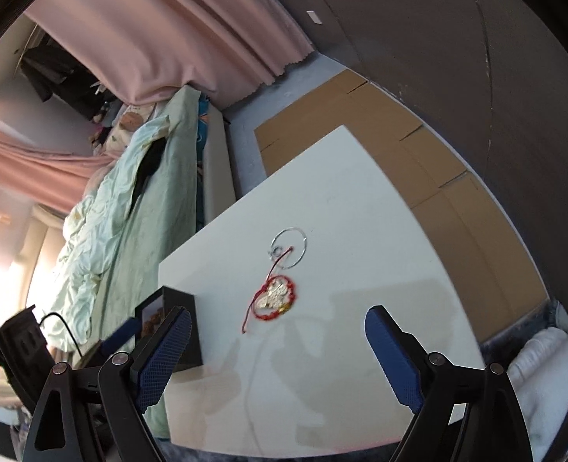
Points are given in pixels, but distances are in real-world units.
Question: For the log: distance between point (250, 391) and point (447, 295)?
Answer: 23.1 cm

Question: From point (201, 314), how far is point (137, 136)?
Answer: 80.7 cm

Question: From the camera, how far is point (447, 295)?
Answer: 16.2 cm

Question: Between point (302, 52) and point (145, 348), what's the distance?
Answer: 175.8 cm

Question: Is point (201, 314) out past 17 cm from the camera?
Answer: Yes

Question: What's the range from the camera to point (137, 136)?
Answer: 76.9 cm

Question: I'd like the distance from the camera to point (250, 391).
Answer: 23.2 cm

